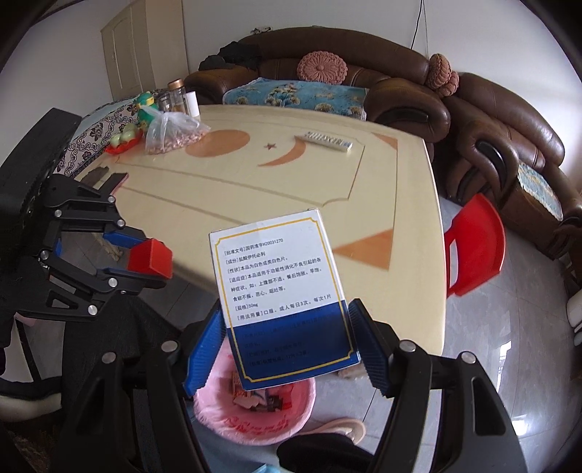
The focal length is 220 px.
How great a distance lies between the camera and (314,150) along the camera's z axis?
56.6 centimetres

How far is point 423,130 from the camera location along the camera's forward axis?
920 millimetres

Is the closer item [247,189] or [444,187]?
[247,189]

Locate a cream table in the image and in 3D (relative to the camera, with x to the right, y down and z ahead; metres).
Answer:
(327, 182), at (0.087, -0.139, 0.474)

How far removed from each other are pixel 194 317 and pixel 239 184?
55.1 cm

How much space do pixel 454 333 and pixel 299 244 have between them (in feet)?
3.094

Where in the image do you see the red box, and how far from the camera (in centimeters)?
(151, 257), 15.5 centimeters

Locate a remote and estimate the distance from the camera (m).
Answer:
(329, 141), 0.568 m

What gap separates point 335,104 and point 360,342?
4.267ft

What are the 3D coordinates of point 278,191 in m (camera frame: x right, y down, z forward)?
(-0.019, -0.112, 0.454)

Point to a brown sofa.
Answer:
(473,120)

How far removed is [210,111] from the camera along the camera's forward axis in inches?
33.26

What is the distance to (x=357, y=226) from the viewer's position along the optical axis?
1.287 ft

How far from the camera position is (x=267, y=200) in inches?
17.23

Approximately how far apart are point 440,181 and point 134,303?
1.680 metres

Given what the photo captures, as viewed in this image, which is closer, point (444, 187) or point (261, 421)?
point (261, 421)

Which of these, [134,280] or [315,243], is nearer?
[315,243]

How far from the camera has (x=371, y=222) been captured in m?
0.399

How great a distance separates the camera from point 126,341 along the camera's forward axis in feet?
0.886

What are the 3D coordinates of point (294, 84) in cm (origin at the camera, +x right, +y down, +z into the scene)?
(3.9, -107.9, 121.4)

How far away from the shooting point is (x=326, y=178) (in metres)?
0.482

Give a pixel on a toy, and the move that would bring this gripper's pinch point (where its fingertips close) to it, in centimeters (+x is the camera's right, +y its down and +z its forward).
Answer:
(146, 107), offset (-50.4, -52.4, 43.0)

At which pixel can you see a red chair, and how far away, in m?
[477,244], 0.430 m
